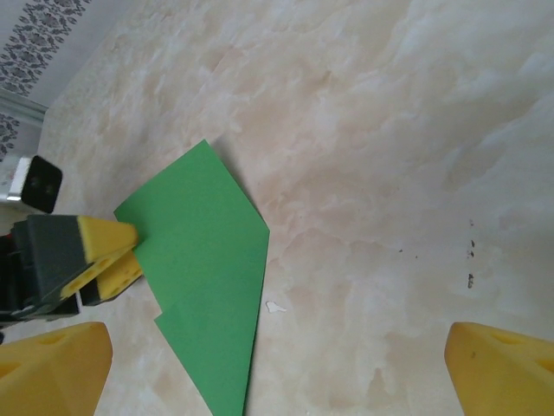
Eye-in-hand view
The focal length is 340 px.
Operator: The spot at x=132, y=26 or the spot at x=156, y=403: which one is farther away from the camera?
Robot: Farther: the spot at x=132, y=26
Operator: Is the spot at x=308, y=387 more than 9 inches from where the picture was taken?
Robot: no
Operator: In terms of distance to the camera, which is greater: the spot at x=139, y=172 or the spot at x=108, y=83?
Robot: The spot at x=108, y=83 is more distant.
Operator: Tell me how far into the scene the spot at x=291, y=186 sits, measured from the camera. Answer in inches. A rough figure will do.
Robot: It's roughly 9 inches from the lens.
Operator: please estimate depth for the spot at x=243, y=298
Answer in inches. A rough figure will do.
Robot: The camera is 9 inches from the spot at x=243, y=298.
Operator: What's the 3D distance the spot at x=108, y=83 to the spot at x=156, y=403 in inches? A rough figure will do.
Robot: 18 inches or so.
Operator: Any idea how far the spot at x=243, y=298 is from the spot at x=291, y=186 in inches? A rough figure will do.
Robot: approx 3 inches
